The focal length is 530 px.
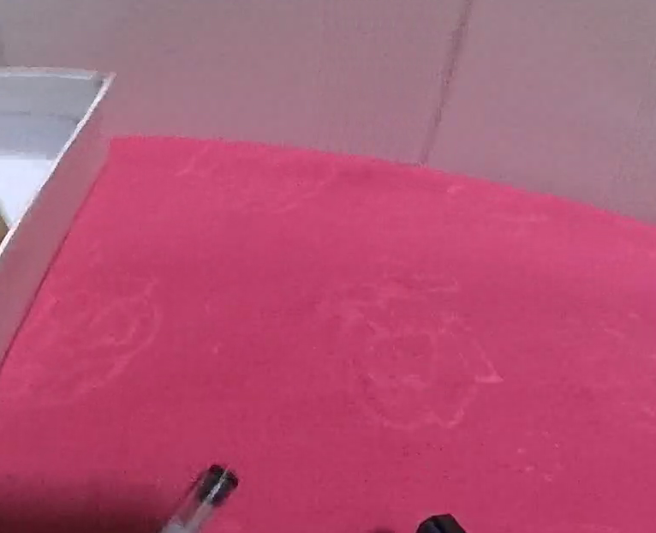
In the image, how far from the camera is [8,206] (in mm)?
173

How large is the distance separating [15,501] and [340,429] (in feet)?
0.290

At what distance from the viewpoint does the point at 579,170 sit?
252 mm

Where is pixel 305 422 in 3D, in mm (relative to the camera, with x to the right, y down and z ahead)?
(-5, 42, 139)

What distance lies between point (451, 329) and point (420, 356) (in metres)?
0.018

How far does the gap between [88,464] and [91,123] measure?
10.9 centimetres

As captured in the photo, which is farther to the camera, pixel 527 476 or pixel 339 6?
pixel 339 6

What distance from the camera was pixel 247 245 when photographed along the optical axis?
182 millimetres

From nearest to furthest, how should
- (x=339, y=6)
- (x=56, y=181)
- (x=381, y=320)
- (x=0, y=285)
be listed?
(x=0, y=285), (x=56, y=181), (x=381, y=320), (x=339, y=6)

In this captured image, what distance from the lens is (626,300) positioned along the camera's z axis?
214 millimetres

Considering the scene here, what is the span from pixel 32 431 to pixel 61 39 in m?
0.161

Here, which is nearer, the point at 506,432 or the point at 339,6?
the point at 506,432

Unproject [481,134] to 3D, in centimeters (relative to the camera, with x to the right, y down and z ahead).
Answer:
(7.4, -6.3, 23.8)

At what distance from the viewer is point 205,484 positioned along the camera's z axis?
0.384 feet

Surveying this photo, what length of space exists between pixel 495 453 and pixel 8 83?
22.0 cm

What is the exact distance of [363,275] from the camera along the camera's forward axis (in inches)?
7.22

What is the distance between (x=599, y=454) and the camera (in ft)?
0.505

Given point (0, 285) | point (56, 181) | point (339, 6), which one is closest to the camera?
point (0, 285)

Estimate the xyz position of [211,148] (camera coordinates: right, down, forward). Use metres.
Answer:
(-0.048, -0.052, 0.220)

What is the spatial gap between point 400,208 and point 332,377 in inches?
3.55

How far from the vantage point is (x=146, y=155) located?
8.20 inches

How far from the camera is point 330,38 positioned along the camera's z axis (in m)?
0.203

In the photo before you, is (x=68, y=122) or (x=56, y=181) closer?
(x=56, y=181)
